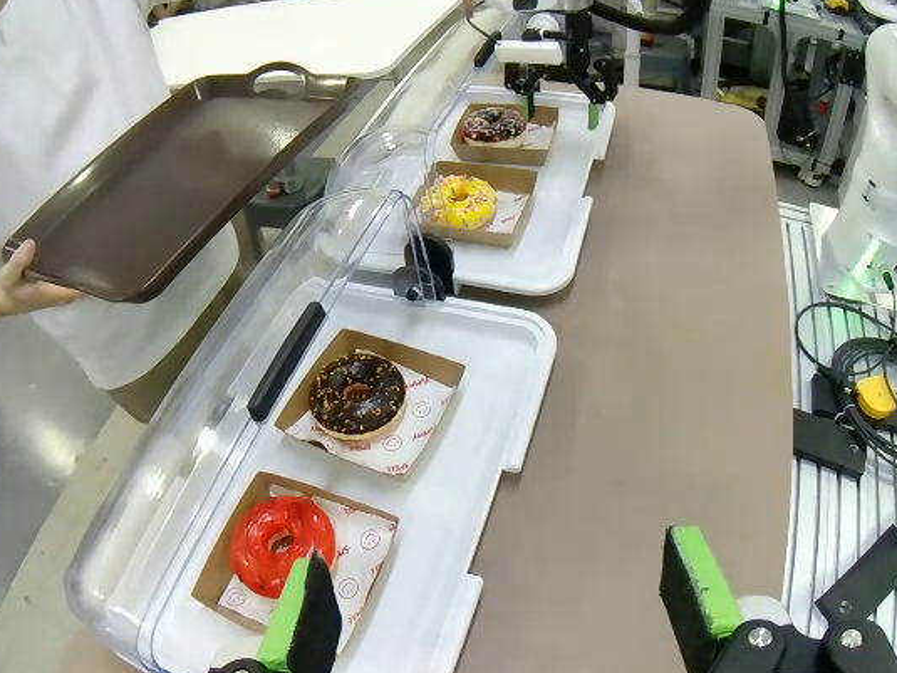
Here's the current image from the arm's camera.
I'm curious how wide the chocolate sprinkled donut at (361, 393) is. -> 92 mm wide.
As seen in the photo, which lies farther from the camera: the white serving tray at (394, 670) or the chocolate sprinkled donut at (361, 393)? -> The chocolate sprinkled donut lies farther out.
